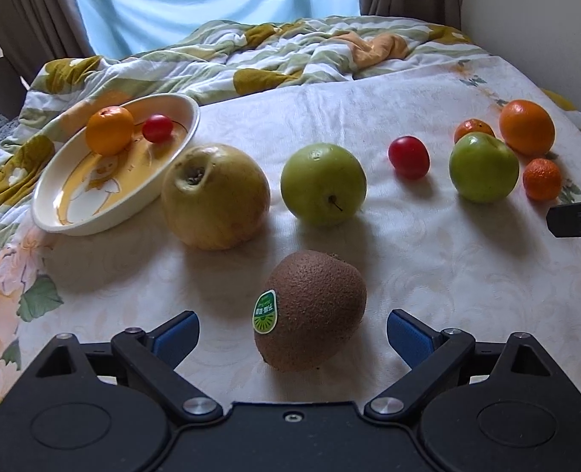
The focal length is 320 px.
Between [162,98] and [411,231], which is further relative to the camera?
[162,98]

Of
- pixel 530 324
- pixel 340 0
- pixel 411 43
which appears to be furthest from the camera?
pixel 340 0

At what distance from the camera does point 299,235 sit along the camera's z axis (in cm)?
20.7

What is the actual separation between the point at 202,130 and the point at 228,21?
1.093 m

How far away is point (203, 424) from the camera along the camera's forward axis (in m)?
0.055

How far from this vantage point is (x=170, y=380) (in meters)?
0.069

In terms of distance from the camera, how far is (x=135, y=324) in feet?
0.602

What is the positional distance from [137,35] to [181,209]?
154.1 centimetres

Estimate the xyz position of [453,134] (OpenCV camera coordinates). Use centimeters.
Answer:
(14.7, -9.2, 25.0)

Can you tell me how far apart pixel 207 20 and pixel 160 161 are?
1325 millimetres

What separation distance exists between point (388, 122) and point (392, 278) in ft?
0.525

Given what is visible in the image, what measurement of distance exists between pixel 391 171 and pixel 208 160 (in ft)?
0.444

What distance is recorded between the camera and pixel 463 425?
0.158 ft

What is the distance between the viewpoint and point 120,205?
206mm

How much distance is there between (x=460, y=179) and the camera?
0.189m

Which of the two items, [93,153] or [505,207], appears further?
[93,153]

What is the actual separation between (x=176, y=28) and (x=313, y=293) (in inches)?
60.97

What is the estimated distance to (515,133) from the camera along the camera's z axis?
0.214m

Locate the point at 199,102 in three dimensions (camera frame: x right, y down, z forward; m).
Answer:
(-0.210, -0.310, 0.673)

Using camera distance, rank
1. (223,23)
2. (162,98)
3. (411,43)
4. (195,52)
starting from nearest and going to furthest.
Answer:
1. (162,98)
2. (411,43)
3. (195,52)
4. (223,23)

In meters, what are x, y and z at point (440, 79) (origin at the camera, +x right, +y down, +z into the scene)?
(0.181, -0.191, 0.321)

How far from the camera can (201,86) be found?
27.14 inches

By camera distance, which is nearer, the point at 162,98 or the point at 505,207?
the point at 505,207
